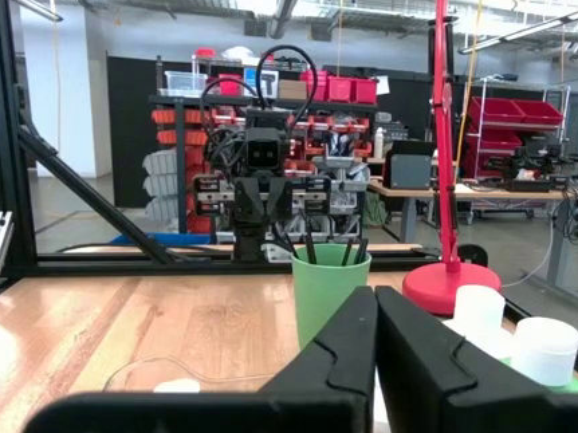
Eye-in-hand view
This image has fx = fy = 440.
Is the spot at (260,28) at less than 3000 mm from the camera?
No
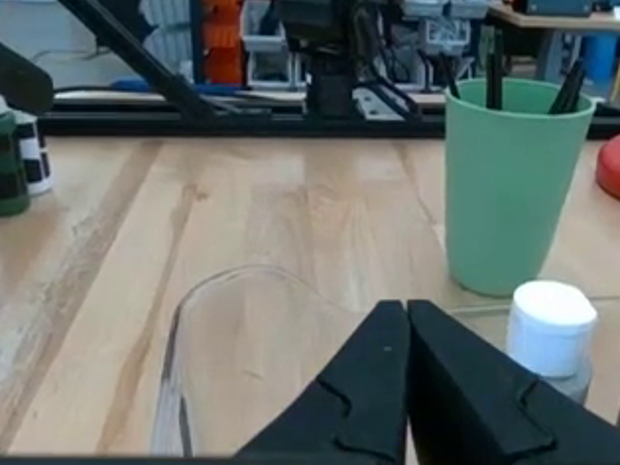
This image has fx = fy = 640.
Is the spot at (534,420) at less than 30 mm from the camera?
No
